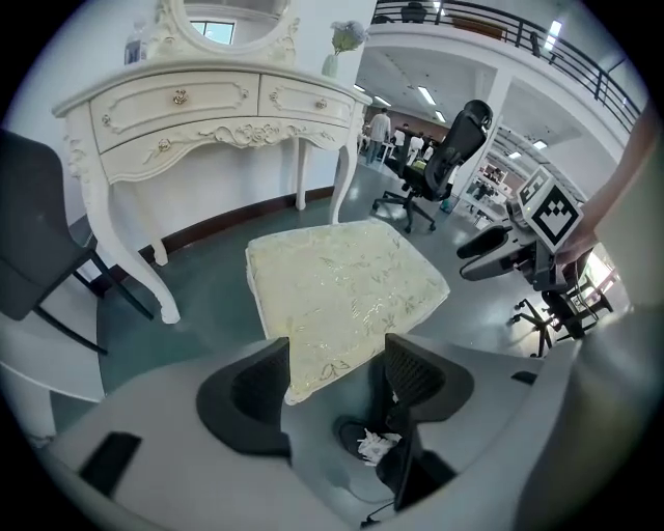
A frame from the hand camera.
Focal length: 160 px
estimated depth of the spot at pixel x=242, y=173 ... 28.4 inches
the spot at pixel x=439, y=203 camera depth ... 88.6 inches
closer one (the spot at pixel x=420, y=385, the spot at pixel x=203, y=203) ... The spot at pixel x=420, y=385
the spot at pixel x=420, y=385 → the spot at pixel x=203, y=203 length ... 40.1 inches
